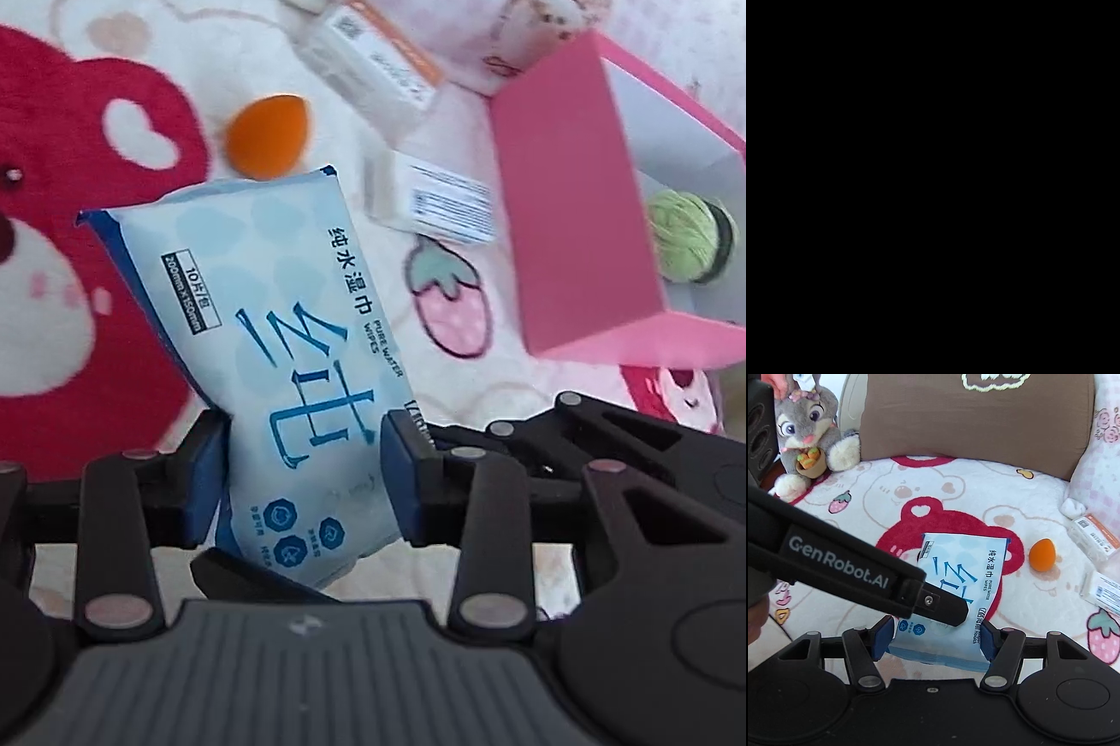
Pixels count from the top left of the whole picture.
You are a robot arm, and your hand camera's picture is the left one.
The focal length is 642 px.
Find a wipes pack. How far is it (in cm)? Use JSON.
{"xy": [271, 349], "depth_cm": 16.0}
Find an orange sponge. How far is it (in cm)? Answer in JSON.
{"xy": [267, 135], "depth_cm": 30.8}
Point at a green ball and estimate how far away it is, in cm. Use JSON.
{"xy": [682, 237], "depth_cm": 46.9}
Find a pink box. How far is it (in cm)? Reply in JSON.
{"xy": [579, 237], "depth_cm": 37.3}
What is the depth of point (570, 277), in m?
0.376
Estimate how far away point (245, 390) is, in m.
0.152
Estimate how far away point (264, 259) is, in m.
0.163
